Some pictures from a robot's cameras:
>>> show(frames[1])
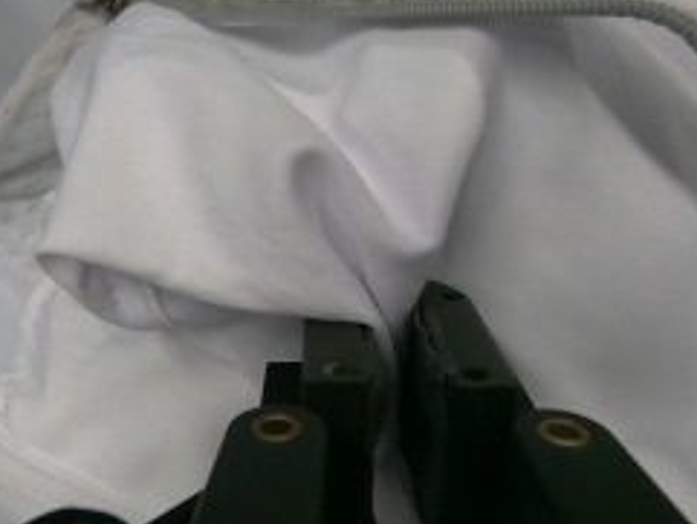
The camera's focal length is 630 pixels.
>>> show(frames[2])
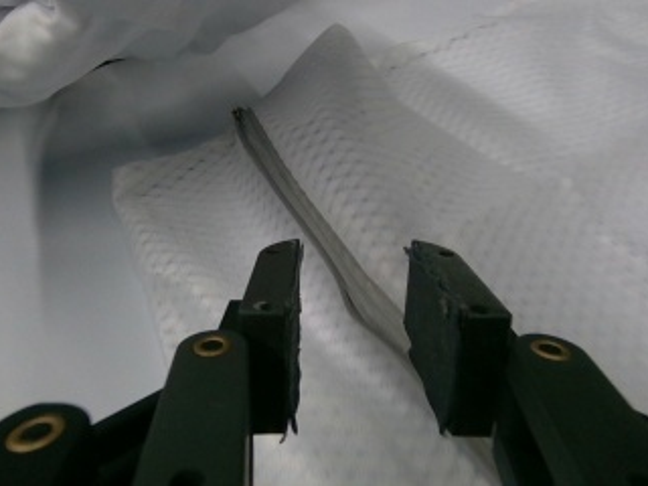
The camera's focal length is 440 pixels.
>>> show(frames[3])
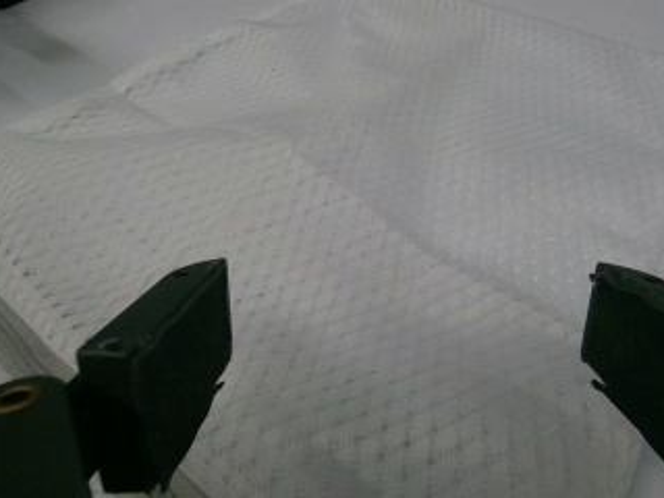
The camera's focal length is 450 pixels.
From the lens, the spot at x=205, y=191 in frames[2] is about 217 millimetres away.
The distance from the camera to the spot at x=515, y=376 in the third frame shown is 127 millimetres.
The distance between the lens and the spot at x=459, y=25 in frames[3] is 261 millimetres.
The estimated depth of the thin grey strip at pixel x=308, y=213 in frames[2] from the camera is 173 millimetres.
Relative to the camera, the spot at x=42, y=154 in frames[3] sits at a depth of 207 millimetres.
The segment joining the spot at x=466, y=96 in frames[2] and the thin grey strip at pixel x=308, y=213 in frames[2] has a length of 126 millimetres.
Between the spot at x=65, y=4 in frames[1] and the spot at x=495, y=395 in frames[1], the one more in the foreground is the spot at x=495, y=395 in frames[1].
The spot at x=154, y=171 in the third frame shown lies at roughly 196 millimetres from the camera.
